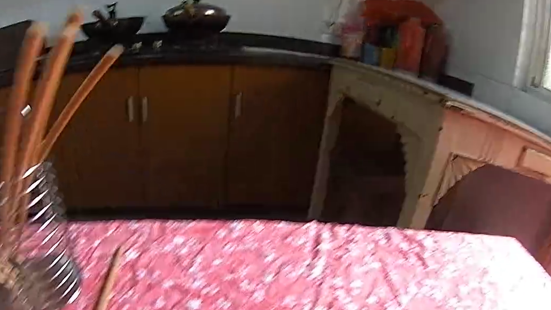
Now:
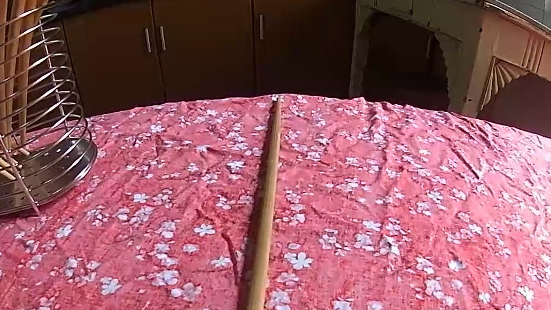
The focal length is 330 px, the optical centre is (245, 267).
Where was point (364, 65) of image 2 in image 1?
[332, 147]
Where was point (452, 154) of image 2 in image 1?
[382, 283]
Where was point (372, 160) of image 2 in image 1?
[306, 299]
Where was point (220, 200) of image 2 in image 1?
out of view
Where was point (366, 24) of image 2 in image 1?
[338, 106]
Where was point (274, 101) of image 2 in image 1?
[234, 228]
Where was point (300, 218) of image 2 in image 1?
out of view
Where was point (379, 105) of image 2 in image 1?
[327, 228]
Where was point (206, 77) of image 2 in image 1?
[182, 151]
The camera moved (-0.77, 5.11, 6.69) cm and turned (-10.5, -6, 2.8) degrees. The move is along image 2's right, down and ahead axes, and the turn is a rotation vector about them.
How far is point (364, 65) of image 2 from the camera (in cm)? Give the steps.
Same point in image 1: (332, 147)
Lens distortion: too large to triangulate
Estimated depth ≈ 105.6 cm
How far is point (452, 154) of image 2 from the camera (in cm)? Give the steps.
Same point in image 1: (382, 283)
Lens distortion: too large to triangulate
Estimated depth ≈ 24.1 cm
